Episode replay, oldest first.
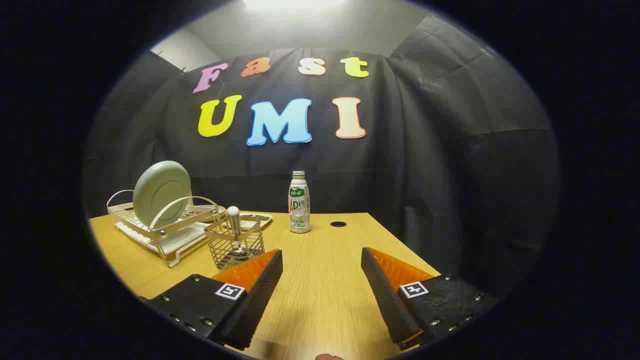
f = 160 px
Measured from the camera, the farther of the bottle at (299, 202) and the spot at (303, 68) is the spot at (303, 68).
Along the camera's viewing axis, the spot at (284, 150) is 77.6 cm out.
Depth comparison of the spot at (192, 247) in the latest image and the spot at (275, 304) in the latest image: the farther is the spot at (192, 247) in the latest image.
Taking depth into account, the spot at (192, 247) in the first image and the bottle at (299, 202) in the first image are 31.1 cm apart.
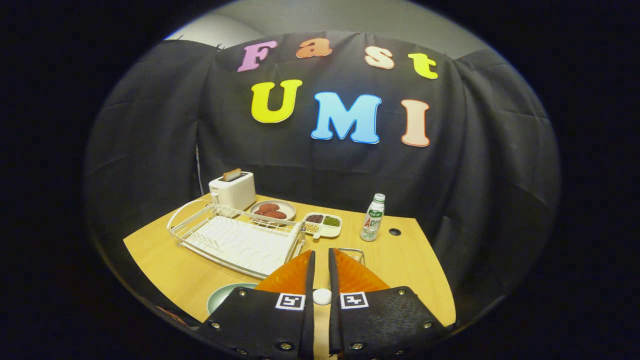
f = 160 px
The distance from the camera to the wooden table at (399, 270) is 39.2 cm.
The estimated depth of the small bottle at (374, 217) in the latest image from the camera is 50.8 cm.
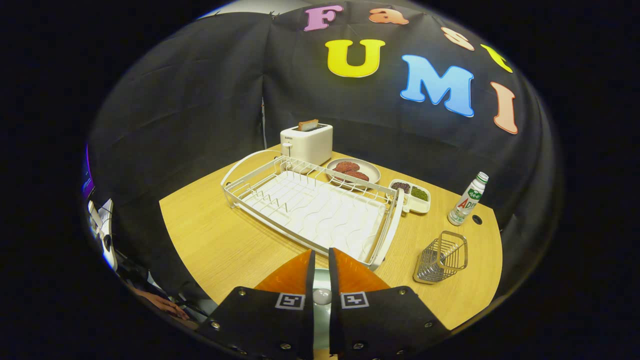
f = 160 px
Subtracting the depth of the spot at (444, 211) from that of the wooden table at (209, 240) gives -14.9 cm.
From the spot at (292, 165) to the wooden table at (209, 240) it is 36.8 cm.
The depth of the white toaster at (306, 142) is 49.9 cm.
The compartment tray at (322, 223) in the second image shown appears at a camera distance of 62.9 cm.
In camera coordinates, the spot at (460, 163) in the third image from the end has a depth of 48.4 cm.
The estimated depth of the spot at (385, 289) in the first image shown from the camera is 7.8 cm.
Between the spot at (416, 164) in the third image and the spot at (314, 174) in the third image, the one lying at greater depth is the spot at (416, 164) in the third image.
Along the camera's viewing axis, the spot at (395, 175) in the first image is 77.2 cm out.
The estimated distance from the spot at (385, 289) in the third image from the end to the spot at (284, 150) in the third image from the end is 78.8 cm.
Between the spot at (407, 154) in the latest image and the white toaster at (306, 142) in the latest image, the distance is 47.8 cm.
